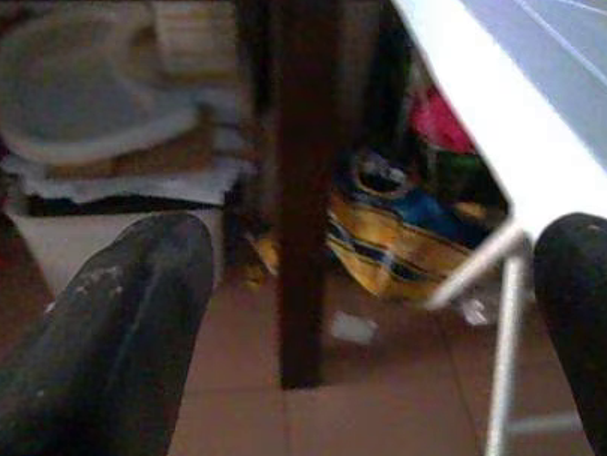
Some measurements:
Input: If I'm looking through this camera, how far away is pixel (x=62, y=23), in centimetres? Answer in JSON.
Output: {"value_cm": 111.6}
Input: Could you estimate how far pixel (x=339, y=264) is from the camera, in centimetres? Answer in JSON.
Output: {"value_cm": 108.0}
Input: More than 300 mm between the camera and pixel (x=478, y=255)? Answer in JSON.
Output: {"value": true}
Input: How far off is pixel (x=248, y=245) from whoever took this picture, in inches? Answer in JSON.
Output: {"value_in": 41.9}
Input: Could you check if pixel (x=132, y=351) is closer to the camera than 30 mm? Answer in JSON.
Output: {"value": false}
